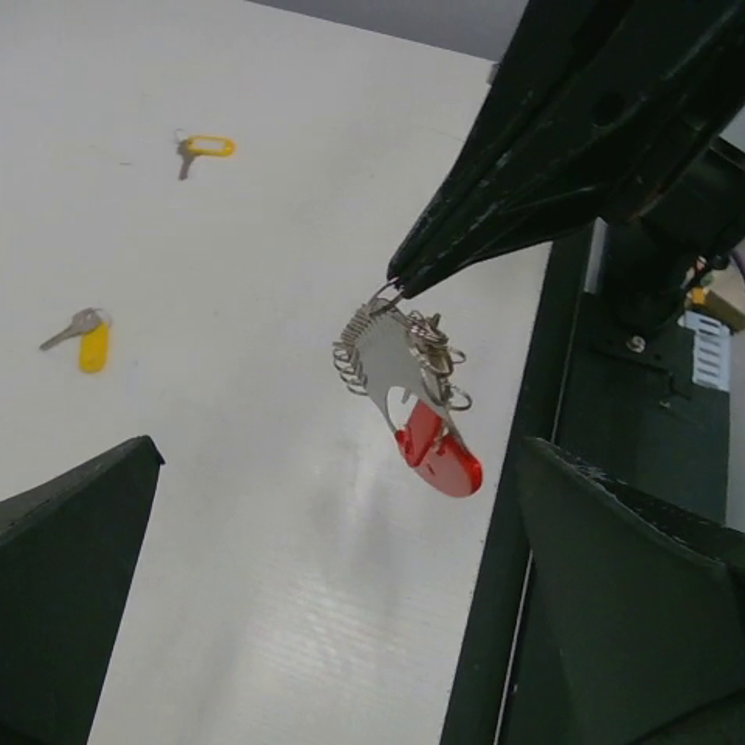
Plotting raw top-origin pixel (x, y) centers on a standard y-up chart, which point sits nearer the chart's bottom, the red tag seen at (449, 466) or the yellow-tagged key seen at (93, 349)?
the yellow-tagged key

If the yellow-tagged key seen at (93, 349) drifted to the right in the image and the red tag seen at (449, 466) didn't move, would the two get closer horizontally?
yes

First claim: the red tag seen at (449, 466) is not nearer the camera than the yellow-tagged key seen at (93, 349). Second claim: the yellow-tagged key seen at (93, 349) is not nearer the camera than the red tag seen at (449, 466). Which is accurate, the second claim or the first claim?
the second claim

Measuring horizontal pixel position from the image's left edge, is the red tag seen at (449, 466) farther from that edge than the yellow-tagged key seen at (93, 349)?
yes

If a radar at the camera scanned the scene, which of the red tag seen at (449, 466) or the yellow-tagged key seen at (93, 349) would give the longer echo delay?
the yellow-tagged key

